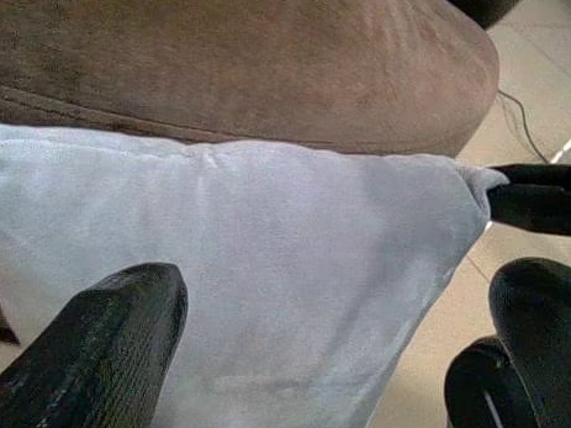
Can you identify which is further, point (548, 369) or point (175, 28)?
point (175, 28)

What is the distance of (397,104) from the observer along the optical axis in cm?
33.3

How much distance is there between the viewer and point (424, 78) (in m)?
0.365

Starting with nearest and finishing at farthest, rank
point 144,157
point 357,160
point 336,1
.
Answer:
point 144,157
point 357,160
point 336,1

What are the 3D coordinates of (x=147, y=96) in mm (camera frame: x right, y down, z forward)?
(-67, -57, 254)

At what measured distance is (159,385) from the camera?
0.311 ft

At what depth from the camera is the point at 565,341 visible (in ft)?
0.255

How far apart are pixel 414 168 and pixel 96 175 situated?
145 mm

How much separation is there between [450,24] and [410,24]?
0.074 m

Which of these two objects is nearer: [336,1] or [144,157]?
[144,157]

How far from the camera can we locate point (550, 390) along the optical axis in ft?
0.269

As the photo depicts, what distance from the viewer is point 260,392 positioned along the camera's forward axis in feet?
0.728

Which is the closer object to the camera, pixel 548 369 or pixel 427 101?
pixel 548 369

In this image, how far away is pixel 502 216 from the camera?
0.849 feet

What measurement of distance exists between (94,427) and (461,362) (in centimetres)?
36.9

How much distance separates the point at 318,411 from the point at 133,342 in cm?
18.0

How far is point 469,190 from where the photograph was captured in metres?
0.245

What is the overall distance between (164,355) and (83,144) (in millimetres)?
123

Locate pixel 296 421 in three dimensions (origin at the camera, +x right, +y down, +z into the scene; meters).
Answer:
(0.005, 0.098, 0.234)

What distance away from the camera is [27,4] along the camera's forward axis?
0.233 metres

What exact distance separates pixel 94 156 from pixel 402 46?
24.9cm

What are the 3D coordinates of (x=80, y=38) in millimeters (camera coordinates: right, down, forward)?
(-94, -80, 240)

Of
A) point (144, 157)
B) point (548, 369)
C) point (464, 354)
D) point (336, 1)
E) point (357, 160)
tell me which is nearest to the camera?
point (548, 369)
